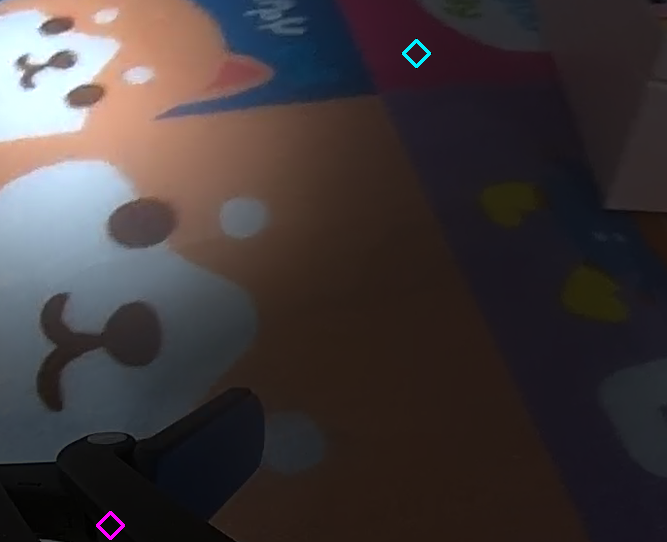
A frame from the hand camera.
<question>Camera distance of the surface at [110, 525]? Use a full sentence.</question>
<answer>The camera is separated from the surface at [110, 525] by 3.2 inches.</answer>
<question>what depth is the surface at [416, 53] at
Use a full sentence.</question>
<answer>The surface at [416, 53] lies at roughly 11.6 inches from the camera.</answer>
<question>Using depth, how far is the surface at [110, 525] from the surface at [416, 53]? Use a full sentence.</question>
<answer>The real-world distance between the surface at [110, 525] and the surface at [416, 53] is approximately 9.9 inches.</answer>
